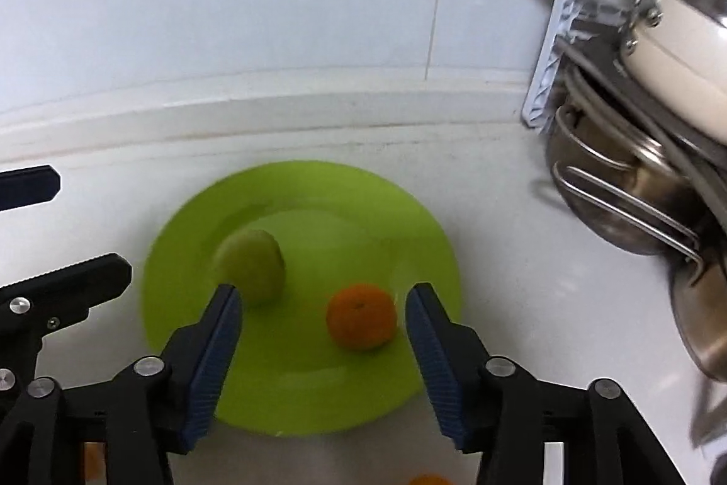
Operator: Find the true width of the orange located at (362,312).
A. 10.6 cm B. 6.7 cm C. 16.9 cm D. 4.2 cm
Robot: D
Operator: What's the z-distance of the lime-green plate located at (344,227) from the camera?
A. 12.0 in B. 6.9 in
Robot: A
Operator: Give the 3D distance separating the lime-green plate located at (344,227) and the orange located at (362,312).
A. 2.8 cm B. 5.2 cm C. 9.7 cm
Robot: C
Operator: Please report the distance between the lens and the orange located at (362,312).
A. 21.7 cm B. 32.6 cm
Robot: A
